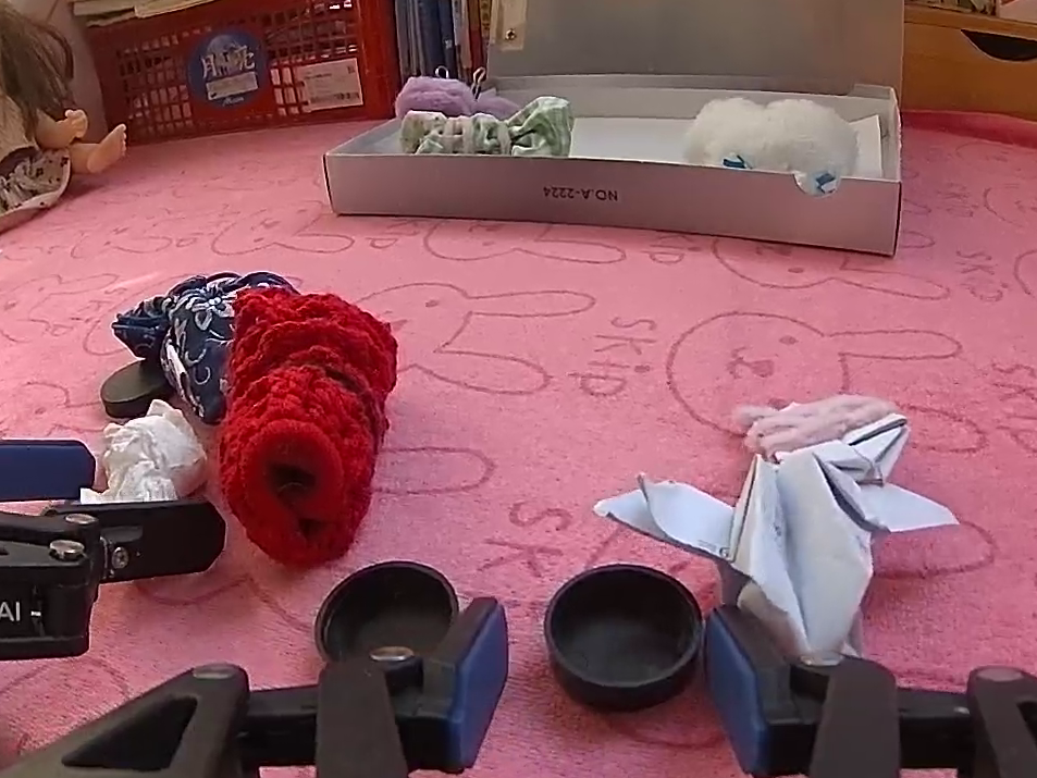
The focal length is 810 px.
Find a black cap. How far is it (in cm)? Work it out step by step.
Pixel: (622, 633)
Endpoints: (623, 564), (623, 712)
Apparent size = 712 − 564 = 148 px
Physical size ≈ 3.1 cm
Distance = focal length × physical size / apparent size = 810 × 3.1 / 148 = 17.0 cm
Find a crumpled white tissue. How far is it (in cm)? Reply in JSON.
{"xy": [149, 457], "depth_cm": 19.8}
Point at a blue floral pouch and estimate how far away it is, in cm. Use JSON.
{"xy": [193, 343], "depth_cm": 24.4}
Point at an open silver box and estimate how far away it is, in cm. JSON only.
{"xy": [612, 196], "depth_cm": 36.3}
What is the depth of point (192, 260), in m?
0.385
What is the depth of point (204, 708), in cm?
7.6
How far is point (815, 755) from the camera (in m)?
0.073
